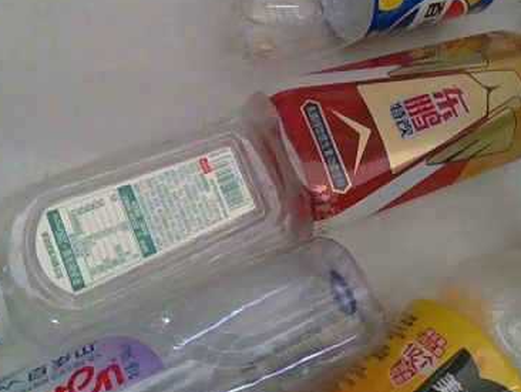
lateral and vertical TCP move to the orange juice bottle at <454, 387> = right by 72mm; down by 107mm
left/right shift for the white label at <97, 234> = left by 57mm
the orange juice bottle at <454, 387> distance from viewpoint = 205mm
